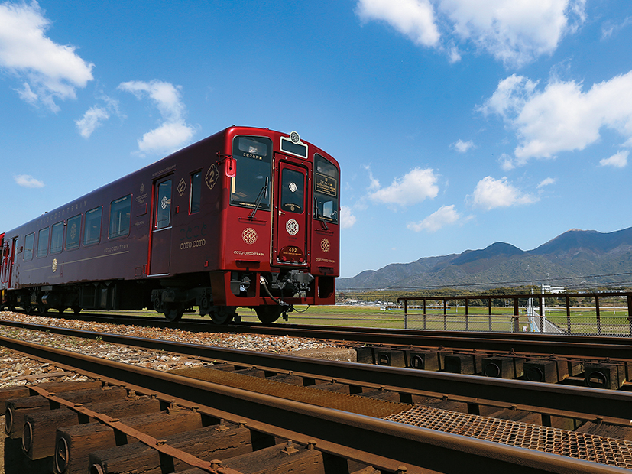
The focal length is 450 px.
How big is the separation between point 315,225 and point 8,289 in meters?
17.3

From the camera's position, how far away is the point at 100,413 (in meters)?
2.96

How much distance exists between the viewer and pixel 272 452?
2.17 m

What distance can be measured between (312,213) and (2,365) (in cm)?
657

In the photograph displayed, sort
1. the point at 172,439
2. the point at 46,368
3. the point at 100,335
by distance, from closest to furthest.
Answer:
the point at 172,439 < the point at 46,368 < the point at 100,335

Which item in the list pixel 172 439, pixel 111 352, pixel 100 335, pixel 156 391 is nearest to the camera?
pixel 172 439

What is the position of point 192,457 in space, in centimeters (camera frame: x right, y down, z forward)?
(-58, 103, 211)

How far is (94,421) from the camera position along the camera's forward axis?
9.20 feet

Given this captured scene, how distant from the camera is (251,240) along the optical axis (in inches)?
353

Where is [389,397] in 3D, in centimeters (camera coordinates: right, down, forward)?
(56, 123, 344)

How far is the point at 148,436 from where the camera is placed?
2.42 m

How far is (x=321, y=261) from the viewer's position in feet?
34.3

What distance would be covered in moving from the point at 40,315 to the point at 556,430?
1997cm

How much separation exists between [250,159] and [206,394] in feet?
22.0

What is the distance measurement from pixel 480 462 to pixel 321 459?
2.42ft

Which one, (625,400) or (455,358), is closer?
(625,400)

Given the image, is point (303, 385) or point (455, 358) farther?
point (455, 358)

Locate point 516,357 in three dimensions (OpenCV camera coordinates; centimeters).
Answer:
(222, 133, 498)

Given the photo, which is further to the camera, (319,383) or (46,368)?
(46,368)

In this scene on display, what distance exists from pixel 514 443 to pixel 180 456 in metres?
1.65

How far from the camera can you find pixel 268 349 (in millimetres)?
6958

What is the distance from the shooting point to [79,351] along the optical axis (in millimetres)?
6731

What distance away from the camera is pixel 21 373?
4.79 meters
